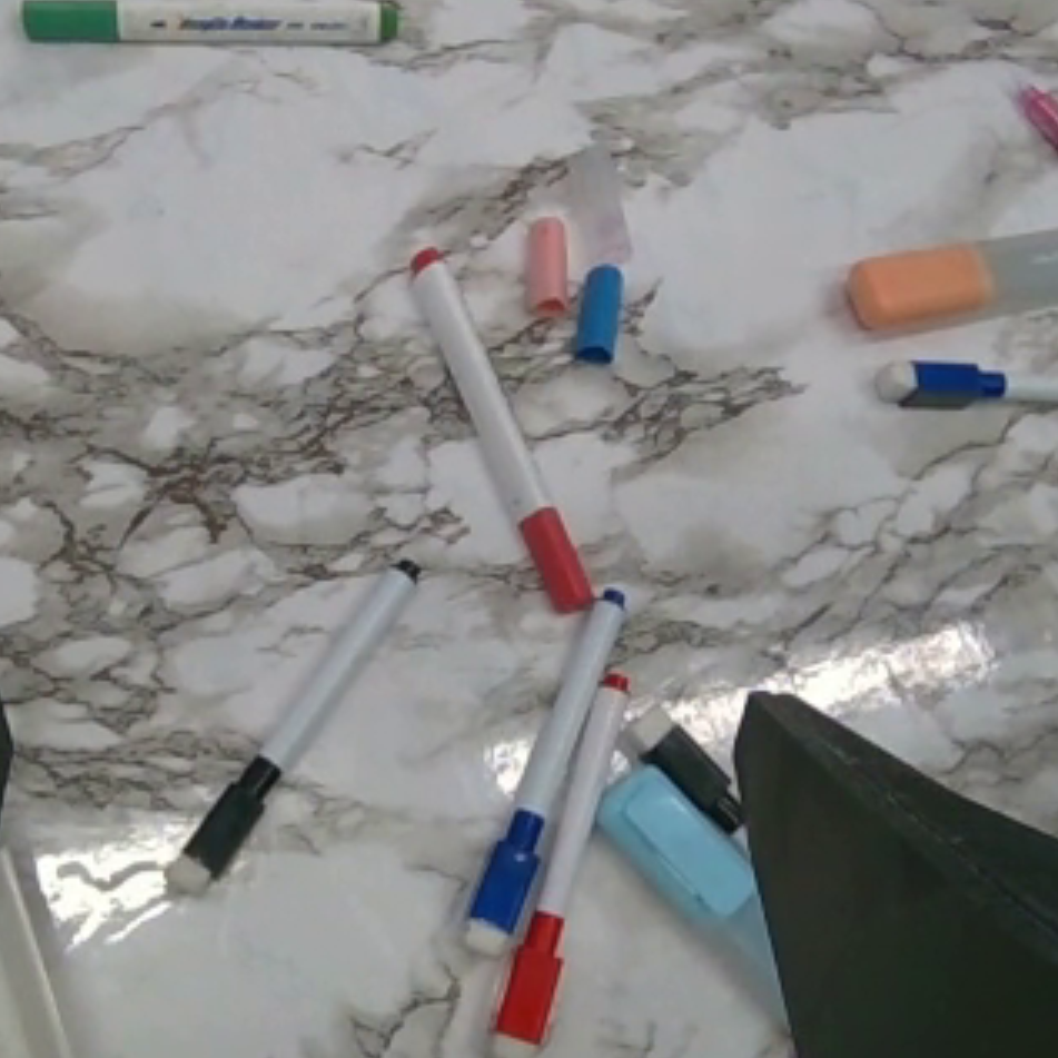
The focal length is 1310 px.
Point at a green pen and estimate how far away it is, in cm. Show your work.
Pixel: (211, 21)
Opposite edges: (21, 21), (398, 21)
Span in pixels = 398 - 21 = 377 px
True span ≈ 12.3 cm
Distance = focal length × true span / span in pixels = 1310 × 12.3 / 377 = 42.7 cm
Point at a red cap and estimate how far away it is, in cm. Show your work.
Pixel: (555, 562)
Opposite edges: (534, 512), (578, 609)
Span in pixels = √((578 - 534)² + (609 - 512)²) = 107 px
True span ≈ 3.2 cm
Distance = focal length × true span / span in pixels = 1310 × 3.2 / 107 = 39.2 cm
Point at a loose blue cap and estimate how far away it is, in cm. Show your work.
Pixel: (592, 315)
Opposite edges: (599, 265), (599, 362)
Span in pixels = 362 - 265 = 97 px
True span ≈ 3.2 cm
Distance = focal length × true span / span in pixels = 1310 × 3.2 / 97 = 43.2 cm
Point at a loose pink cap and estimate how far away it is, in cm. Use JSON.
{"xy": [549, 261], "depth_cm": 41.8}
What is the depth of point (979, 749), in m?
0.395
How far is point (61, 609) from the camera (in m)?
0.372
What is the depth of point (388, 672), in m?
0.379
